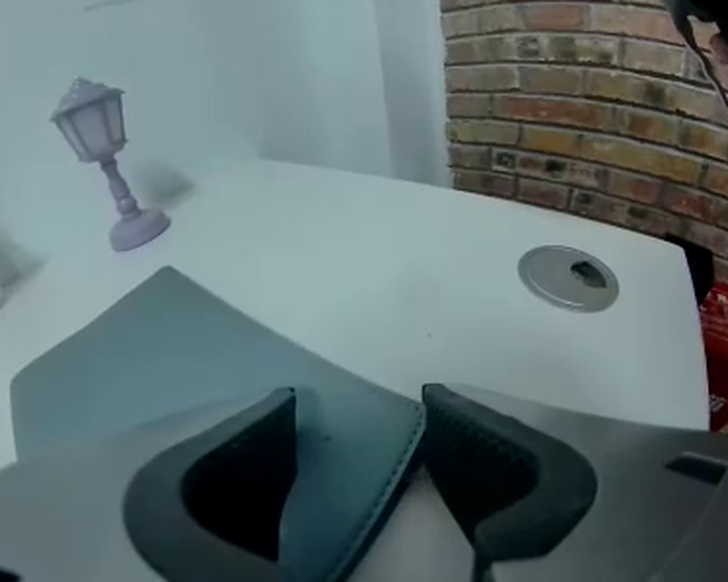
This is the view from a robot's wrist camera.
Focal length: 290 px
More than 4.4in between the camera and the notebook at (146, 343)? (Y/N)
Y
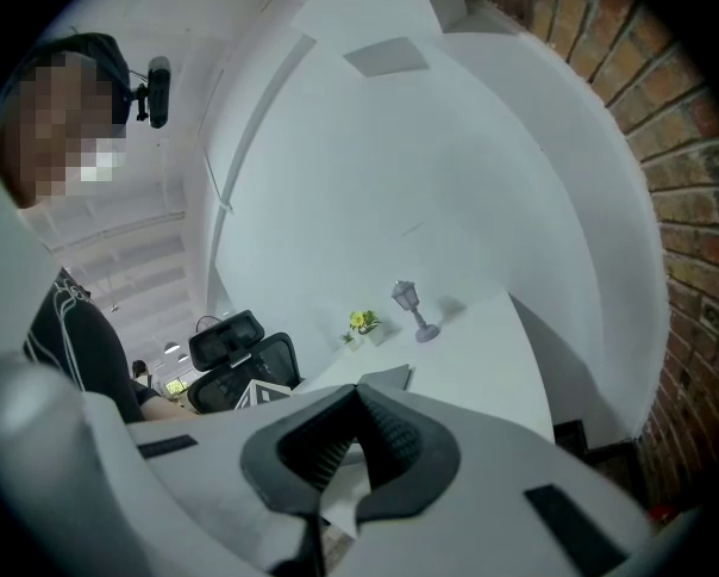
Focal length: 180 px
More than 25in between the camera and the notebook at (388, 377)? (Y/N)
N
